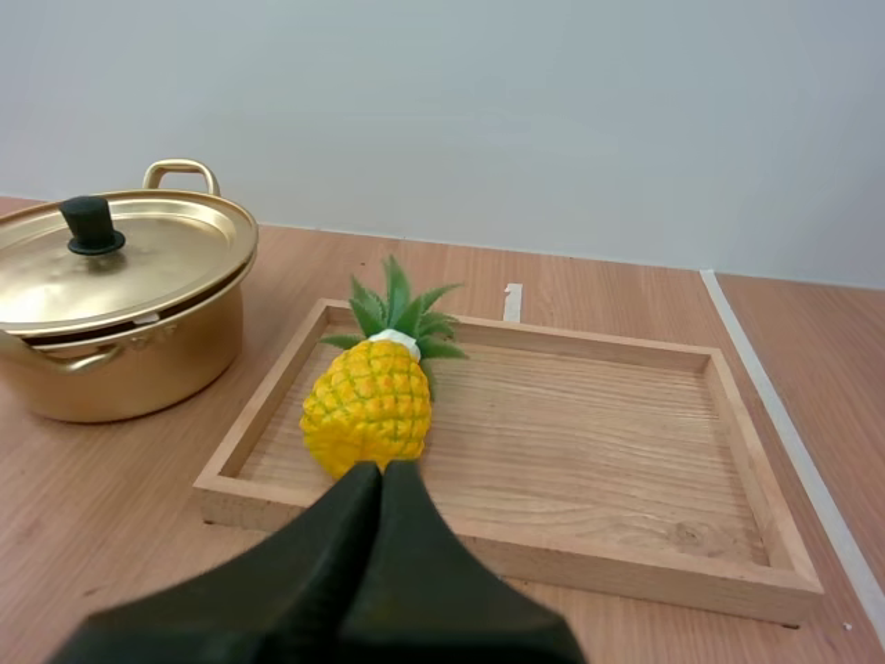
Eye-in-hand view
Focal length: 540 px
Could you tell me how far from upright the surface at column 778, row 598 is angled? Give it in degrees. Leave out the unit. 6
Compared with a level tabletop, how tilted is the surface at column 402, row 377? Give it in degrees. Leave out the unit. 37
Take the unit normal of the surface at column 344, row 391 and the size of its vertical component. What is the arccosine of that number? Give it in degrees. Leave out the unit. 23
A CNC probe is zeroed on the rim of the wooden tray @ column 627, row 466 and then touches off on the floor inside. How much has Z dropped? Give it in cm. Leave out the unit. 1.7
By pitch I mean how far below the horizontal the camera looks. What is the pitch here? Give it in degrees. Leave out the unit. 35
